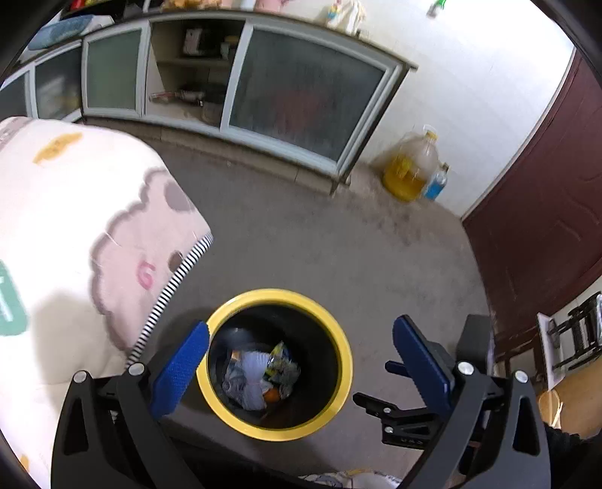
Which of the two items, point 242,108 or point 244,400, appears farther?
point 242,108

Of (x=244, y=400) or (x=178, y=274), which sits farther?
(x=244, y=400)

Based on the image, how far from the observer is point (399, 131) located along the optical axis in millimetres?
1256

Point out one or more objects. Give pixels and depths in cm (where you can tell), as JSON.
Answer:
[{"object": "yellow-rimmed bin", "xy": [341, 331], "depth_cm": 41.6}, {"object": "cushioned chair", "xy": [75, 226]}]

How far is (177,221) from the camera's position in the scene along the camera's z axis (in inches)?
7.43

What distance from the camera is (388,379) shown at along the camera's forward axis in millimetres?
663

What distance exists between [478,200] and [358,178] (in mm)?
1087

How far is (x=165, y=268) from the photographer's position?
17.1 cm

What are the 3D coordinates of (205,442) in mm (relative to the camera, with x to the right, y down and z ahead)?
(-245, 477, 410)

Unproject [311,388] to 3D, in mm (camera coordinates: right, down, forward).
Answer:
(23, 297, 458)

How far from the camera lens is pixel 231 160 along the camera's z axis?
3.408 ft

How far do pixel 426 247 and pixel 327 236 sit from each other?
2.100ft

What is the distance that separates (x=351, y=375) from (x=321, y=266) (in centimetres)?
50.9

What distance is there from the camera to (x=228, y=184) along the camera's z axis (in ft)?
3.086

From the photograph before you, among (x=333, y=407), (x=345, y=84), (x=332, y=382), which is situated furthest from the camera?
(x=345, y=84)

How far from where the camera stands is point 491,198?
50.60 inches

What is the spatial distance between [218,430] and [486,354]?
60.9 cm

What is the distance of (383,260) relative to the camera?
97.5 cm
